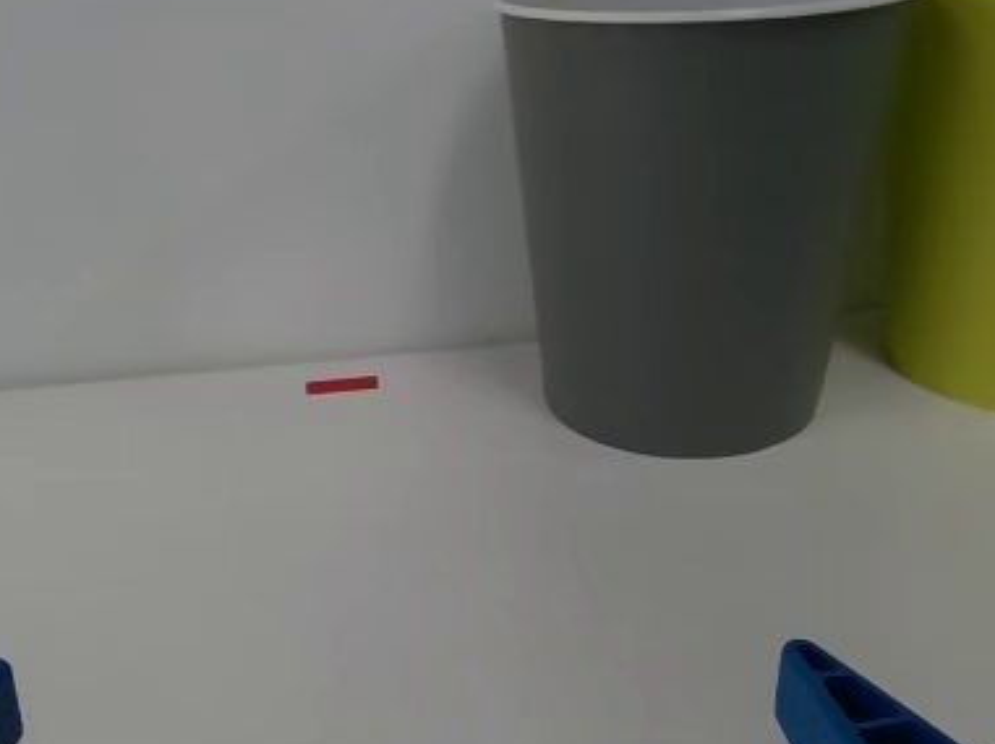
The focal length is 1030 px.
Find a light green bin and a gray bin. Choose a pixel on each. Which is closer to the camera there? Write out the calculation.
Light green bin: at (975, 191), depth ≈ 52.6 cm
Gray bin: at (698, 212), depth ≈ 46.4 cm
Depths: 46.4 < 52.6
Closer to the camera: gray bin
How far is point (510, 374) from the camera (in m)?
0.65
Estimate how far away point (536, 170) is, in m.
0.51
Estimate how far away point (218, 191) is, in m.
0.63
